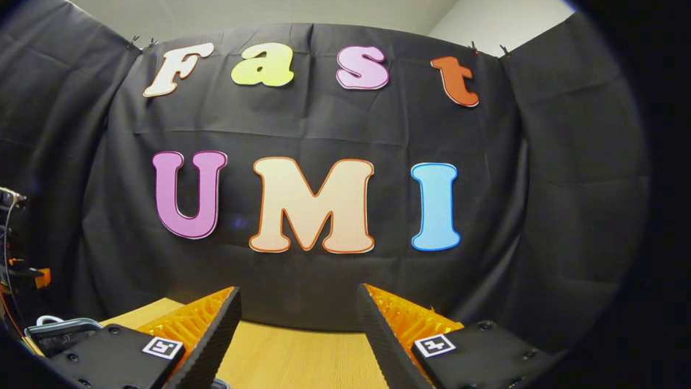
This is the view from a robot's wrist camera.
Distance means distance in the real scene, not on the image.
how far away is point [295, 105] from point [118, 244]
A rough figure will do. approximately 92 cm
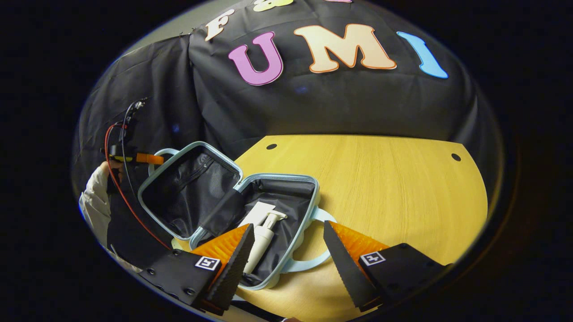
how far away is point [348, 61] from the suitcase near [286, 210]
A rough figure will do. approximately 65 cm
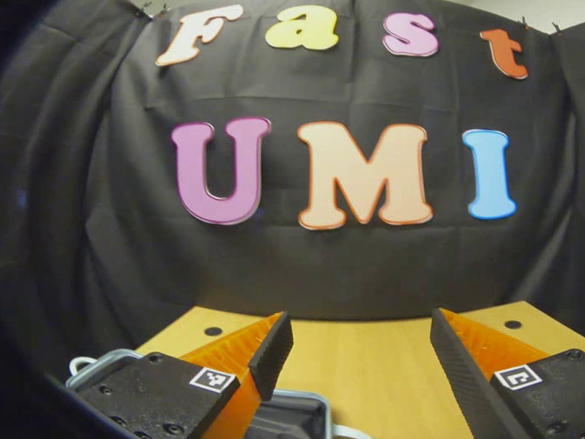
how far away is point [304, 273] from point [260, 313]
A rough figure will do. approximately 20 cm
